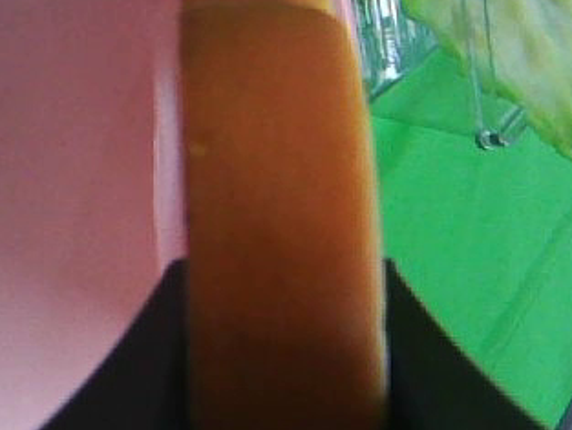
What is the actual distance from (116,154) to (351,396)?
0.123m

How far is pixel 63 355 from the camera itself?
0.193 meters

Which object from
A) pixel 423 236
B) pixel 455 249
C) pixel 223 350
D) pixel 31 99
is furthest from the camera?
pixel 455 249

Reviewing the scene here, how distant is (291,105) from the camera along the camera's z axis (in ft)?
0.278

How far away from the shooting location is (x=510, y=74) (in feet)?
0.799

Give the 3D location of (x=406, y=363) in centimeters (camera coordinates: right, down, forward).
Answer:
(1.2, 1.4, 9.3)

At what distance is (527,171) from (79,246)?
0.909 ft

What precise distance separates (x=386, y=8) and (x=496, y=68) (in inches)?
1.77

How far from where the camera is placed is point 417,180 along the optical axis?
33.0 centimetres

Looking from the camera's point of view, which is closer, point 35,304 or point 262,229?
point 262,229

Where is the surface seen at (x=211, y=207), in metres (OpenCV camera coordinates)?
(-0.007, -0.001, 0.083)

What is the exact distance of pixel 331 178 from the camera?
84 mm

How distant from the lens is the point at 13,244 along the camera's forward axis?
0.585ft

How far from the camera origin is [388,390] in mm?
90

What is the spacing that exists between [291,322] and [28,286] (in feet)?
0.369

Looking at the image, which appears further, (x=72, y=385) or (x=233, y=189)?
(x=72, y=385)

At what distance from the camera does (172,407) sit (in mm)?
89

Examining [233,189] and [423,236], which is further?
[423,236]

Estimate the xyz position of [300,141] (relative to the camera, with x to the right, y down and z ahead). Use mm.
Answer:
(1, -7, 84)

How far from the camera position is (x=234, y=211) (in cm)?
8.3

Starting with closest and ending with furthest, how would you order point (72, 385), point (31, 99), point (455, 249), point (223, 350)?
point (223, 350) → point (31, 99) → point (72, 385) → point (455, 249)

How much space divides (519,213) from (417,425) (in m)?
0.349

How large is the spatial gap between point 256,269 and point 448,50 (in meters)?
0.193
